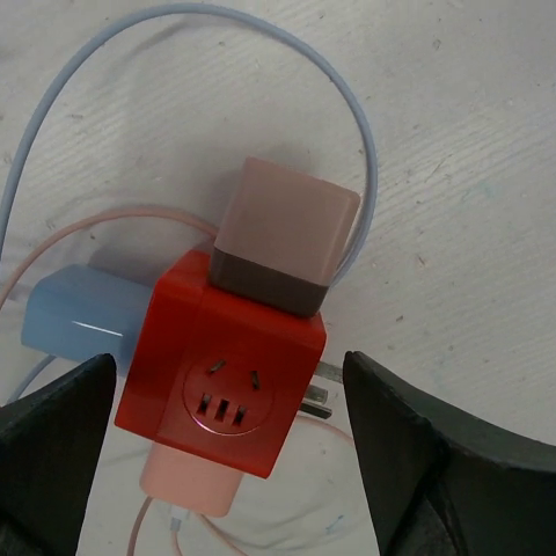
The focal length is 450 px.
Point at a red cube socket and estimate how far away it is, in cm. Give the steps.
Pixel: (222, 367)
Opposite edges: (142, 331), (303, 397)
Apparent size = sqrt((303 - 142)^2 + (397 - 331)^2) = 174 px
Actual size ≈ 5.7 cm
Depth = focal length * actual size / apparent size = 450 * 5.7 / 174 = 14.7 cm
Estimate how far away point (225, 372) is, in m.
0.148
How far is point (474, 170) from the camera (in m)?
0.190
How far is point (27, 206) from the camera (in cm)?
19.0
